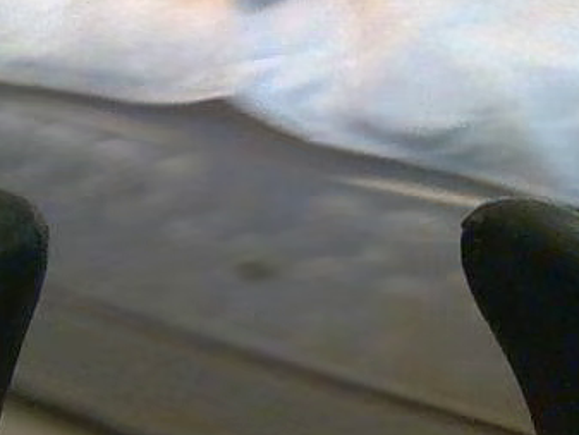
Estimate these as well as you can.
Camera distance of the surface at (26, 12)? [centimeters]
I'd say 64.3 centimeters.
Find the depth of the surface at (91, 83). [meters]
It's 0.611 meters away.
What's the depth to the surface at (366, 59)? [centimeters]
55.6 centimeters from the camera.
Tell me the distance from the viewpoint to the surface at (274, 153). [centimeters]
57.2 centimeters or so.
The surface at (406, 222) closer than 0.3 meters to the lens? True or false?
False
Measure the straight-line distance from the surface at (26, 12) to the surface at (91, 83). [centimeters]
Just about 11.3 centimeters.
